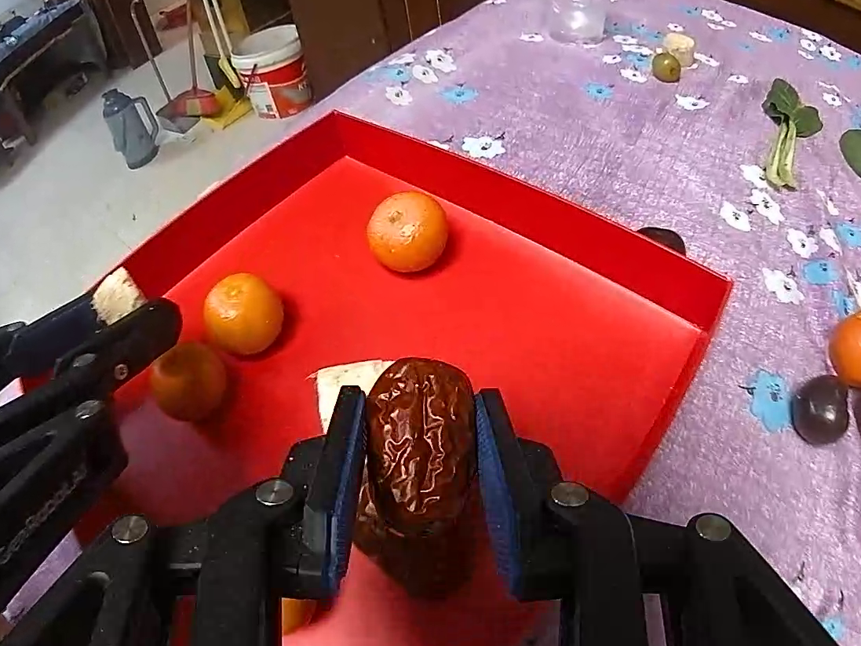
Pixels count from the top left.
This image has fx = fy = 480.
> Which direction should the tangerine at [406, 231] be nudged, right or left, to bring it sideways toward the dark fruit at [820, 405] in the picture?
right
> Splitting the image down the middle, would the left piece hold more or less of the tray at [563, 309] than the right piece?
less
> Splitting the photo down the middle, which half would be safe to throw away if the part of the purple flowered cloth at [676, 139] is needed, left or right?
left
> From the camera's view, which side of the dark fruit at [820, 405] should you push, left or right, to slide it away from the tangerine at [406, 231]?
left
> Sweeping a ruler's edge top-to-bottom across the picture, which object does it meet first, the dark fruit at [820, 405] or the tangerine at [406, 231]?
the tangerine
